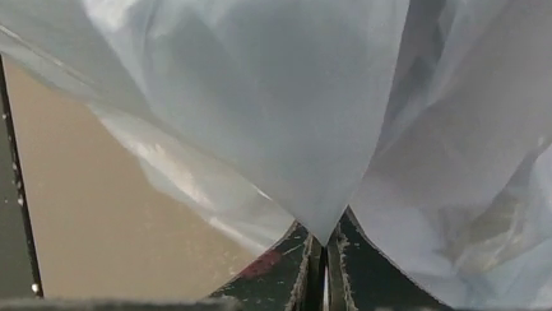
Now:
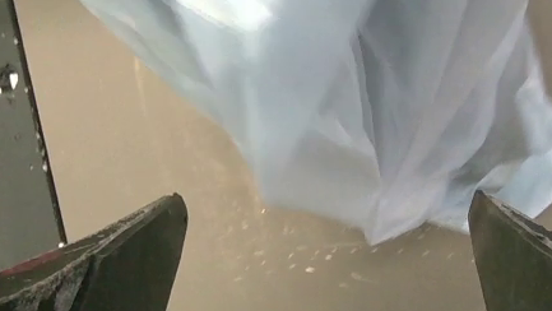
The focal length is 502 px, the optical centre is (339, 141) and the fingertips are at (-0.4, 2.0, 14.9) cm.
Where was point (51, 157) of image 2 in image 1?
[27, 191]
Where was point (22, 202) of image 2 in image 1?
out of view
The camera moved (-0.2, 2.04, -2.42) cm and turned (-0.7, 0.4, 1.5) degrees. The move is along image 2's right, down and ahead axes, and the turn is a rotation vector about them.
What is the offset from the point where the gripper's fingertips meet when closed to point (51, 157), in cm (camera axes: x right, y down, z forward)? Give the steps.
In image 1: (27, 191)
Lens distortion: small
Without the rotation = (27, 191) rotated by (0.7, -0.4, -1.5) degrees = (24, 193)
Parallax in y = 193 - 157 = 36 px
Pixels from centre = 193 - 141 = 52 px
Depth = (focal length * move down - pixels from centre * move ahead) / parallax = (502 * 2.04 - 52 * (-2.42)) / 36 = (1024.08 - (-125.84)) / 36 = 1149.92 / 36 = 31.9 cm
Right of the camera ~ -18.5 cm
Down from the camera ~ 1.0 cm
From the fingertips = (right, down, depth) - fingertips = (-18.5, 1.0, 31.9) - (-0.4, 2.0, 14.9) = (-18.1, -1.0, 17.0) cm
Is that point where the fingertips would close? no
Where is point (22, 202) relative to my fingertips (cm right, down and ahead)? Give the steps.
In image 1: out of view, so can't triangulate
Depth ~ 31.6 cm
Right of the camera ~ -20.2 cm
Down from the camera ~ 3.8 cm
From the fingertips = (right, down, depth) - fingertips = (-20.2, 3.8, 31.6) - (-0.4, 2.0, 14.9) = (-19.8, 1.8, 16.7) cm
Is that point where the fingertips would close? no
